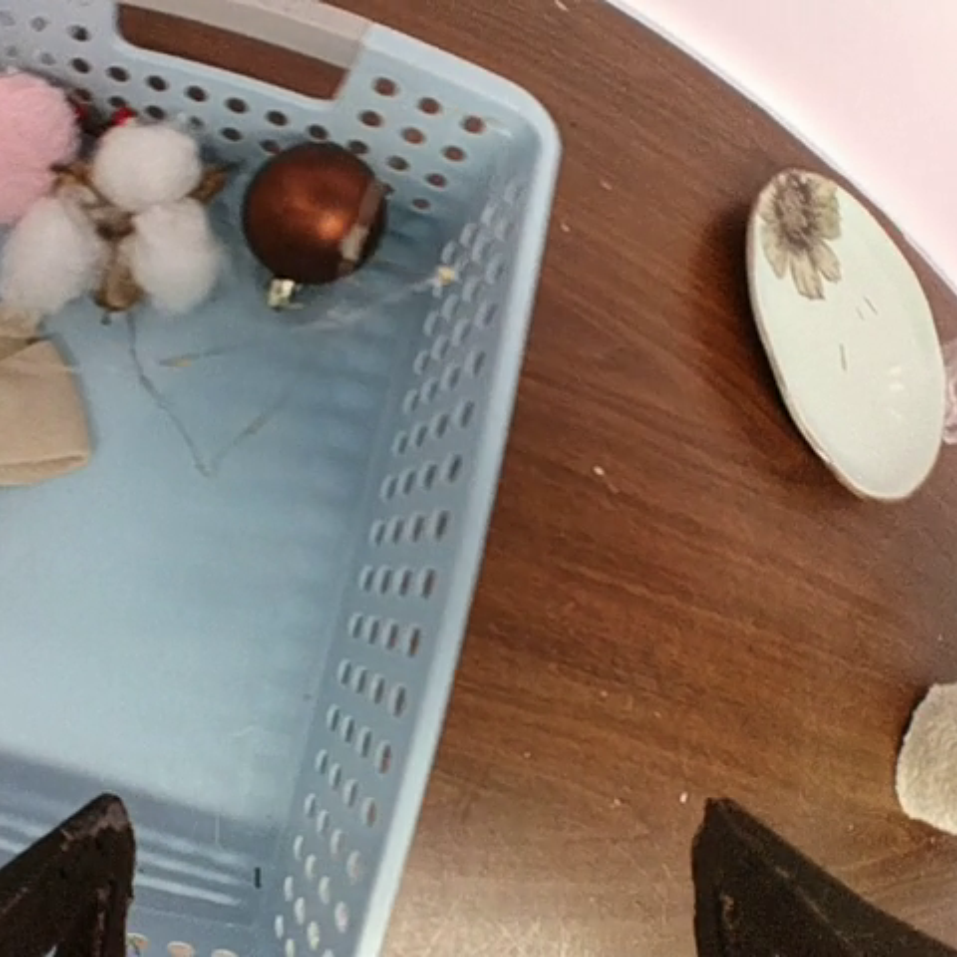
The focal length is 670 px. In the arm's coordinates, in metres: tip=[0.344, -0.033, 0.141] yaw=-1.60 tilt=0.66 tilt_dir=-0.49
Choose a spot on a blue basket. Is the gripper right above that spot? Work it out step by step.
Blue basket: pixel (212, 627)
Where the gripper would land: (290, 716)
Gap right in the picture ≈ -0.027 m
Gap up in the picture ≈ 0.029 m
Picture right, in the arm's axes = (cos(yaw), sin(yaw)) = (cos(-1.60), sin(-1.60)) = (-0.029, -1.000)
Picture up, in the arm's axes = (-sin(yaw), cos(yaw)) = (1.000, -0.029)
Move = gap right × picture right + gap up × picture up = -0.027 × (-0.029, -1.000) + 0.029 × (1.000, -0.029) = (0.030, 0.026) m
New position = tip + move = (0.344, -0.033) + (0.030, 0.026) = (0.374, -0.007) m
Distance to move = √(0.030² + 0.026²) = 0.040 m
Lined up (within 0.02 m)? 0.040 ≥ 0.02, so no
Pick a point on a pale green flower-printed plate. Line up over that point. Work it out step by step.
Pale green flower-printed plate: pixel (844, 319)
Where the gripper would land: (290, 716)
Gap right in the picture ≈ 0.304 m
Gap up in the picture ≈ 0.194 m
Picture right, in the arm's axes = (cos(yaw), sin(yaw)) = (cos(-1.60), sin(-1.60)) = (-0.029, -1.000)
Picture up, in the arm's axes = (-sin(yaw), cos(yaw)) = (1.000, -0.029)
Move = gap right × picture right + gap up × picture up = 0.304 × (-0.029, -1.000) + 0.194 × (1.000, -0.029) = (0.185, -0.310) m
New position = tip + move = (0.344, -0.033) + (0.185, -0.310) = (0.529, -0.343) m
Distance to move = √(0.185² + (-0.310)²) = 0.361 m
Lined up before the move (within 0.02 m)? 0.361 ≥ 0.02, so no
